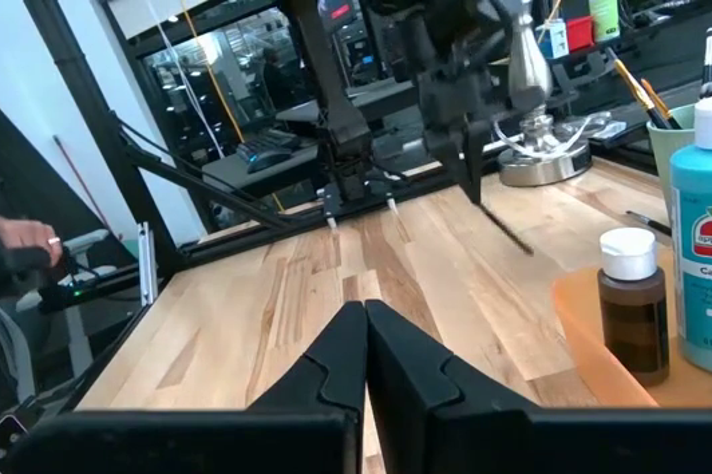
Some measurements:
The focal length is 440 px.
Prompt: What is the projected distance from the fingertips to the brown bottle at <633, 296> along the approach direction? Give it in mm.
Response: 125mm

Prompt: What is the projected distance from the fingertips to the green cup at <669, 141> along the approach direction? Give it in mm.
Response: 272mm

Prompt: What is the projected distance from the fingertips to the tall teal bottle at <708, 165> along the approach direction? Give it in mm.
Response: 123mm

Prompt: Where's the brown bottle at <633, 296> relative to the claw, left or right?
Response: Right

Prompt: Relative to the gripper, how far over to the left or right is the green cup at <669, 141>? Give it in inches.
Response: Right by 10.8in

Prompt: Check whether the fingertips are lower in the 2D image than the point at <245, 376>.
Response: No

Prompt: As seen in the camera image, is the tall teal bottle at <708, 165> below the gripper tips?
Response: No

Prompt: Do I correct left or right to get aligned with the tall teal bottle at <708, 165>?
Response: Right

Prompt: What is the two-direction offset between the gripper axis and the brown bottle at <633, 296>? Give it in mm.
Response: Right by 164mm, down by 61mm

